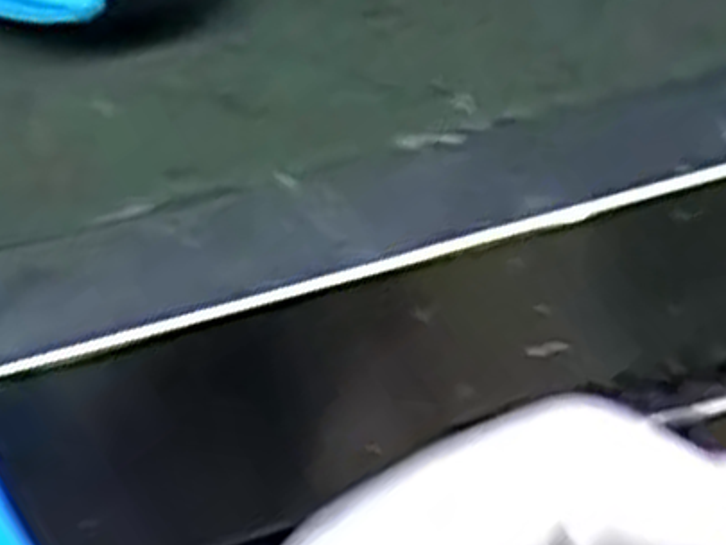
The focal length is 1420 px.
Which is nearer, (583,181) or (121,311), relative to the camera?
(121,311)

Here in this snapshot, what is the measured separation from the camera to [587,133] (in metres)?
0.39

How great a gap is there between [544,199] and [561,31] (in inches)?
3.28

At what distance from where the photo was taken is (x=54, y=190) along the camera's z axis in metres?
0.37

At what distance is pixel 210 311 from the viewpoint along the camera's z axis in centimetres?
33.9

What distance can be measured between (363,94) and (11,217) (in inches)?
4.09

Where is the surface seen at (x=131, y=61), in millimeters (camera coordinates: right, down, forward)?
(-66, -61, 404)

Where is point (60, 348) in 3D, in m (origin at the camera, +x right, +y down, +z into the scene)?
(-0.069, 0.017, 0.327)

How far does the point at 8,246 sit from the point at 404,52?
13.1 cm

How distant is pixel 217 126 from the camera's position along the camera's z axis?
0.39m

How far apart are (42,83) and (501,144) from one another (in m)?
0.13

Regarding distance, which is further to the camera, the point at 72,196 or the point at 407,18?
the point at 407,18

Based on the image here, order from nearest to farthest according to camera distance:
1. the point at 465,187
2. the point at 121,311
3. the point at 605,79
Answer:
the point at 121,311 → the point at 465,187 → the point at 605,79

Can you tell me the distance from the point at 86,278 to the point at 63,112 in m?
0.07

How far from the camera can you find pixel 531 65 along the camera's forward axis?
41.1 centimetres

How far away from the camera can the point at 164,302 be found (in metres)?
0.34

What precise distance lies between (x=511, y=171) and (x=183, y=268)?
91mm

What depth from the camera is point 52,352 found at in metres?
0.33

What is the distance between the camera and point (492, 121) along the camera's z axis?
387 millimetres

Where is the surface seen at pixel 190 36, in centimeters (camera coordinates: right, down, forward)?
(-5.1, -6.9, 41.3)

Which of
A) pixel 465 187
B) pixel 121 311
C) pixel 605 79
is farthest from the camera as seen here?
pixel 605 79

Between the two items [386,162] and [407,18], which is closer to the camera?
[386,162]

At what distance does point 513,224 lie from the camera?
36.0cm
